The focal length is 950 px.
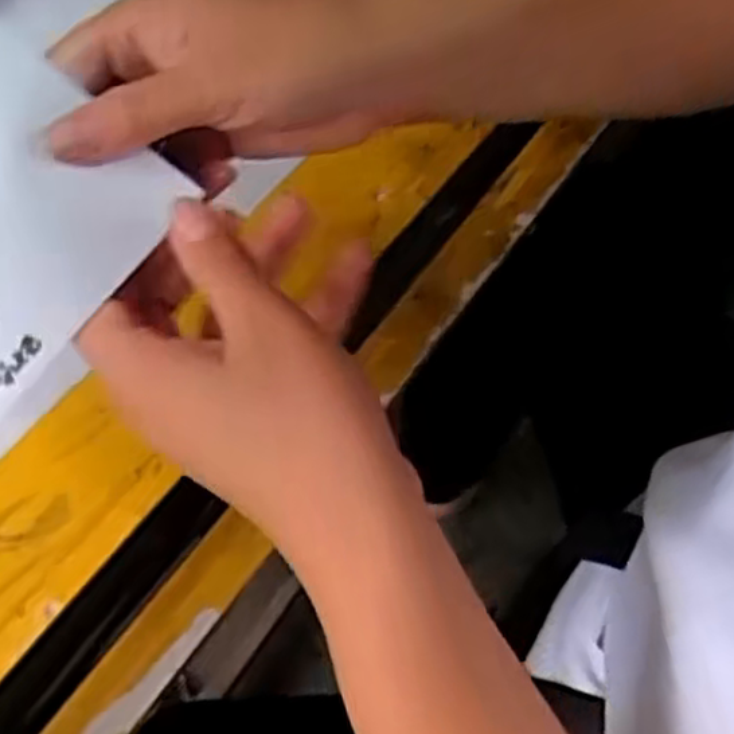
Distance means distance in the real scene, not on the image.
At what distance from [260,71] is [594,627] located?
291mm

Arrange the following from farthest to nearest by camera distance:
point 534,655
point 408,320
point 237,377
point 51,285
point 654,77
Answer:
point 534,655 → point 408,320 → point 654,77 → point 51,285 → point 237,377

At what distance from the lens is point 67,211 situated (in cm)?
30.1

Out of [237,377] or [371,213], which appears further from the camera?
[371,213]

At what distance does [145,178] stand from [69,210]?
2.8cm

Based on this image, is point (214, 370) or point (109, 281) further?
point (109, 281)

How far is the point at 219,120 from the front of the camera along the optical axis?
30.7cm

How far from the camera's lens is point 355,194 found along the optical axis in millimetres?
465

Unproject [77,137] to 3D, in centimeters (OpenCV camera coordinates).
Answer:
(-9.3, -7.4, 29.9)

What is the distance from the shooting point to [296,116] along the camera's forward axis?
0.314 metres

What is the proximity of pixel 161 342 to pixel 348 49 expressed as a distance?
116 mm

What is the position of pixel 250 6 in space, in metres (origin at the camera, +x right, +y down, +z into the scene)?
(-0.039, -0.121, 0.313)

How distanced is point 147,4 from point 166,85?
0.031m

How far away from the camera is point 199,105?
302 mm

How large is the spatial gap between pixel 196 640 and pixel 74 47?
0.724ft

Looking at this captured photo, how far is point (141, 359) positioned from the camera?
0.281m

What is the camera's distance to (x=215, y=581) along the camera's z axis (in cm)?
37.2

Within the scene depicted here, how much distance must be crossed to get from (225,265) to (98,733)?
0.605ft

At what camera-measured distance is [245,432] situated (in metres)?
0.265

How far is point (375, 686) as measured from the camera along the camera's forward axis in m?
0.264

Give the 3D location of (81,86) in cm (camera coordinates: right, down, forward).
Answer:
(-9.6, -9.4, 31.2)

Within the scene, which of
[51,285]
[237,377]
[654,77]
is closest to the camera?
[237,377]
